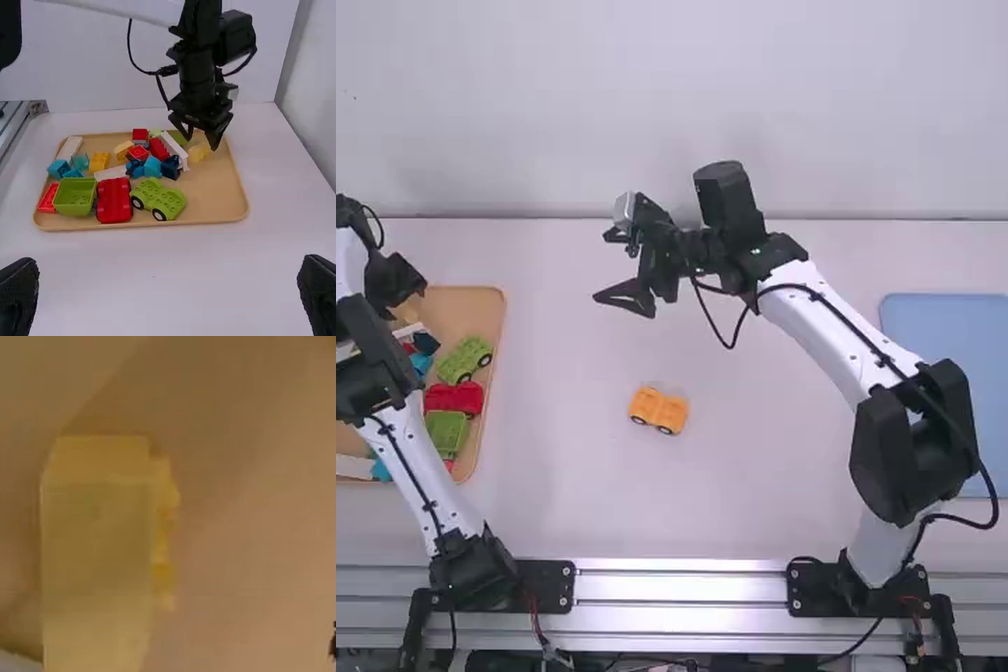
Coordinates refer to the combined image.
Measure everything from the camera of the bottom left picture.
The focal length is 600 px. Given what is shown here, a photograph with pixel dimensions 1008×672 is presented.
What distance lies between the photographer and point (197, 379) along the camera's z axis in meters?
0.129

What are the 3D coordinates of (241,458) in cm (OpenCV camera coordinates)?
(1.7, -1.1, 13.7)

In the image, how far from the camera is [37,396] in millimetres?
129

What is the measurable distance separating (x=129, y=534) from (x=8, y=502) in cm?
4.1

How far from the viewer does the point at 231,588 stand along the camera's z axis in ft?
0.487

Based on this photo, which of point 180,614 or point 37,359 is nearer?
point 37,359

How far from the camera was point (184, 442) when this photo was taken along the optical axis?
5.30 inches

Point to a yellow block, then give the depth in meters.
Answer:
(95,582), 0.113 meters

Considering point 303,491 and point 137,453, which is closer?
point 137,453

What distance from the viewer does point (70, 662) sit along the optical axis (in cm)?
11.8

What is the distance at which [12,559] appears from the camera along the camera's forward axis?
0.466 ft

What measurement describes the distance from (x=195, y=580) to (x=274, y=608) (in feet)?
0.069

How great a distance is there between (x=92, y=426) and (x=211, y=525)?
36mm

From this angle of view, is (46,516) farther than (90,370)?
No

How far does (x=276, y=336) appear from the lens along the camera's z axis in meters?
0.127

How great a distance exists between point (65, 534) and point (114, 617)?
19 millimetres

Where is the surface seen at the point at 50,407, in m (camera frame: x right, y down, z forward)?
(-0.026, -0.021, 0.130)

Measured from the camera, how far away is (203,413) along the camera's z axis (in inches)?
5.21
